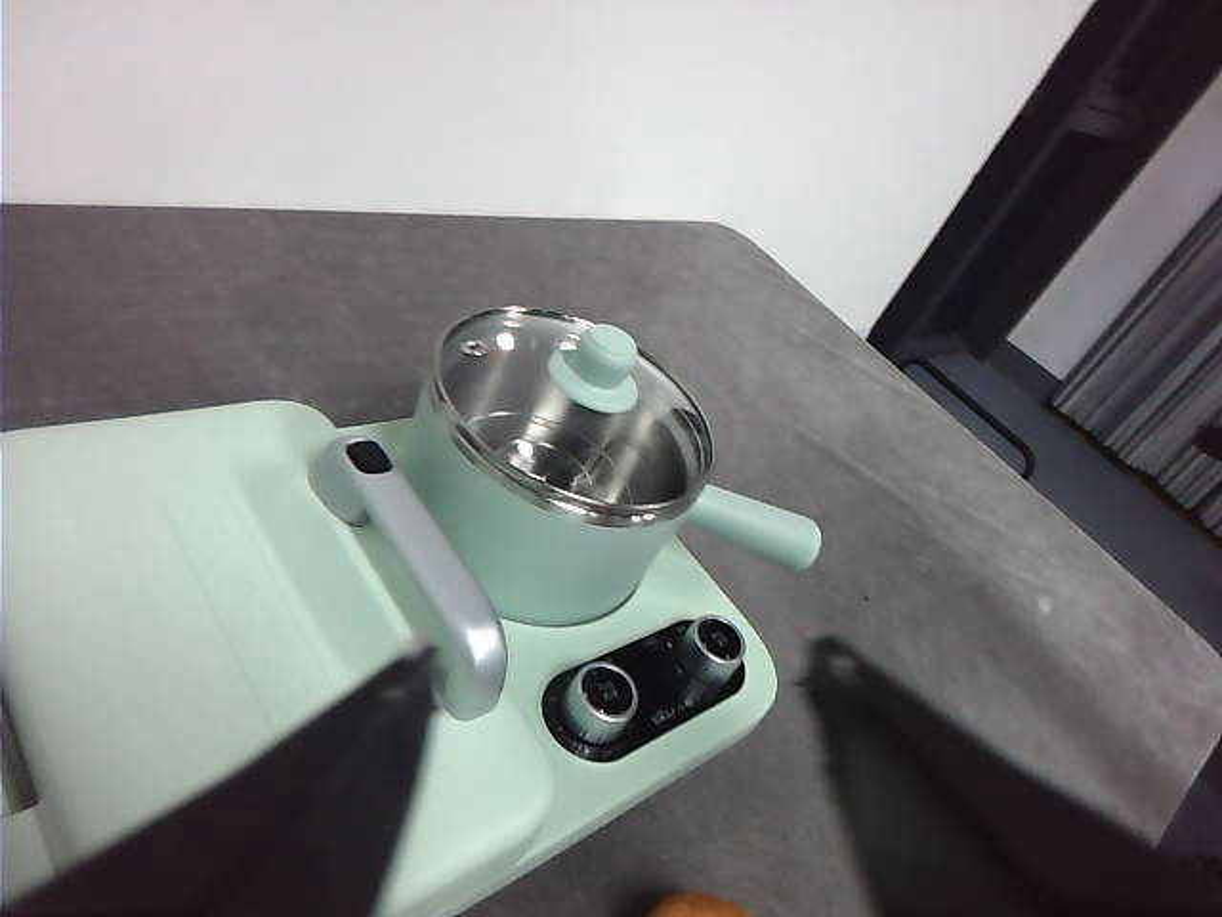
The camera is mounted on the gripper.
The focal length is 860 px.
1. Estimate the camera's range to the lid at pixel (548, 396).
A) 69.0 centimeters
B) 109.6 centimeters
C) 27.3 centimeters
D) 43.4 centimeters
D) 43.4 centimeters
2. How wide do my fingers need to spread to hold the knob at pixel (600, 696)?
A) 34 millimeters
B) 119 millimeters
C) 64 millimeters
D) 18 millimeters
A) 34 millimeters
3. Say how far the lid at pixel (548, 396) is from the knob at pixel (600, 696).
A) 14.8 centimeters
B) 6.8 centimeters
A) 14.8 centimeters
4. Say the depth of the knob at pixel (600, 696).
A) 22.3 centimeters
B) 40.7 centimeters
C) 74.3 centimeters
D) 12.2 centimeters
B) 40.7 centimeters
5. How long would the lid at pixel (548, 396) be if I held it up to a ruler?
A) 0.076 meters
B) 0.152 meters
B) 0.152 meters
